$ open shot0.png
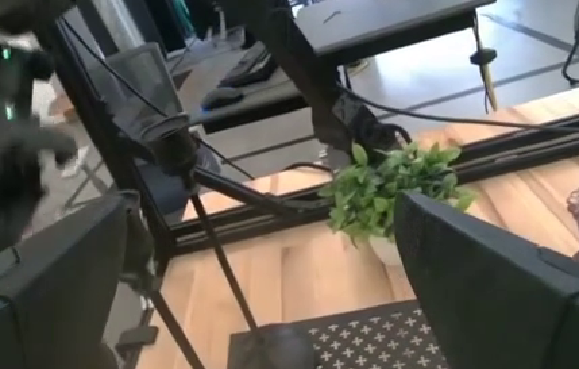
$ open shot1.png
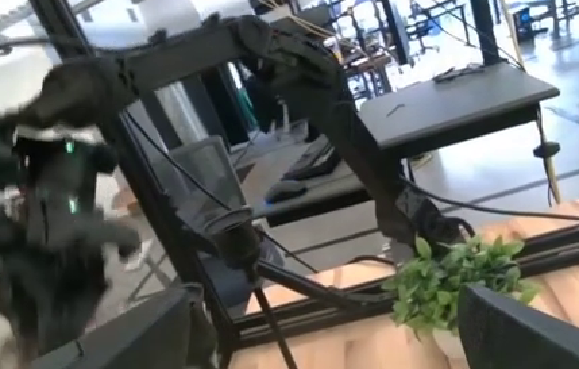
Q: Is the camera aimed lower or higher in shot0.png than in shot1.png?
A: lower
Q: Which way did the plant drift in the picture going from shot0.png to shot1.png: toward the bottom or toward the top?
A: toward the bottom
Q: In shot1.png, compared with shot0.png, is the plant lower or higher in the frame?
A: lower
